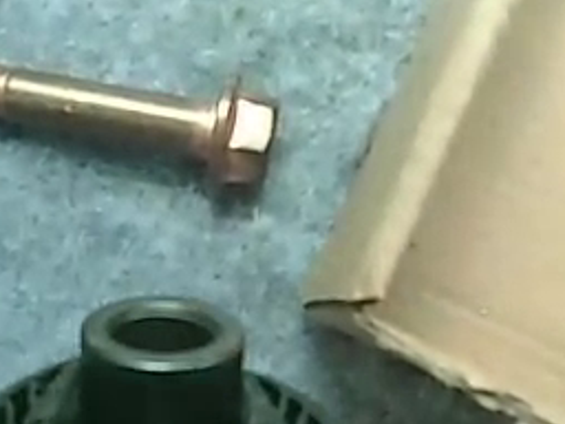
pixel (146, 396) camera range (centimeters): 10.2
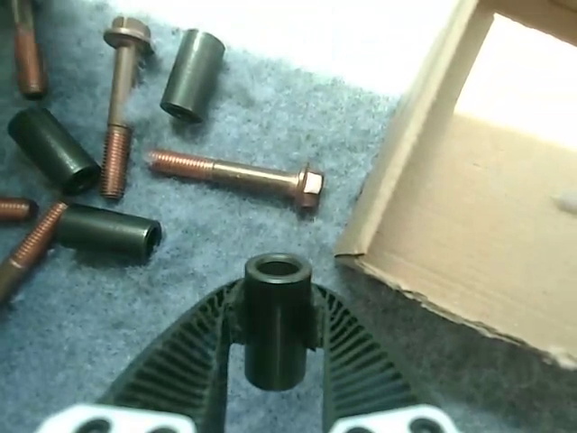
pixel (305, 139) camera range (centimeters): 17.7
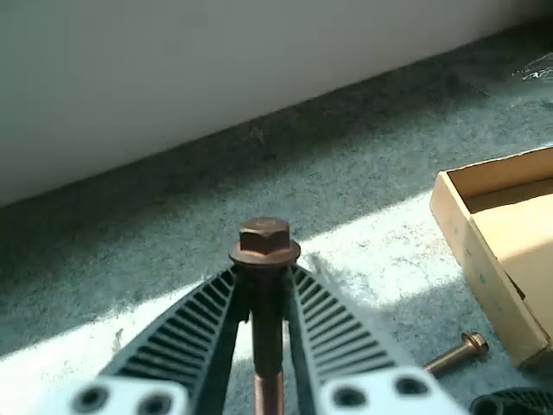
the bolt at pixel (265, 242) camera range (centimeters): 11.6
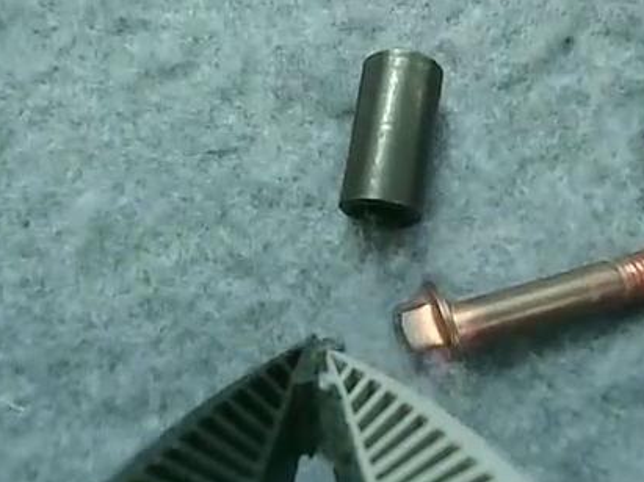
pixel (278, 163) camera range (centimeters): 16.1
